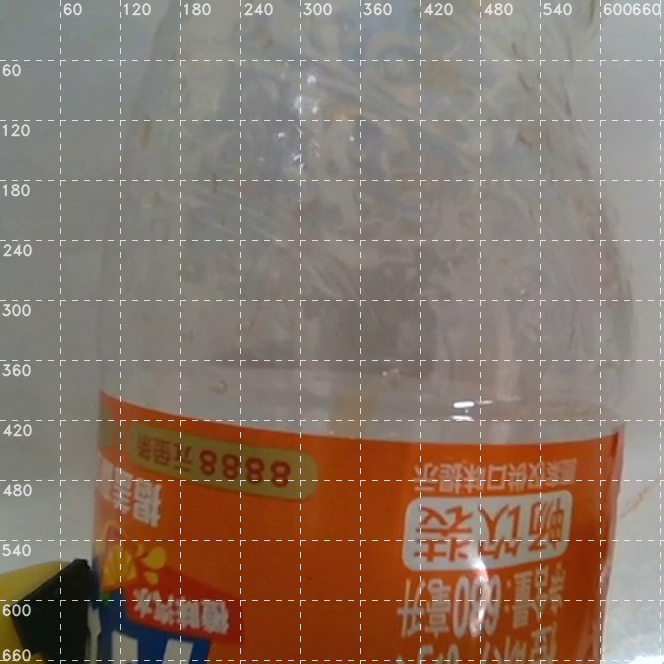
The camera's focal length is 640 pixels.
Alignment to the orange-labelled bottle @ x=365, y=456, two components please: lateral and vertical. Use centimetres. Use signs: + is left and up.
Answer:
[0.4, 3.8]
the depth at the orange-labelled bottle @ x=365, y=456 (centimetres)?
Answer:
5.9
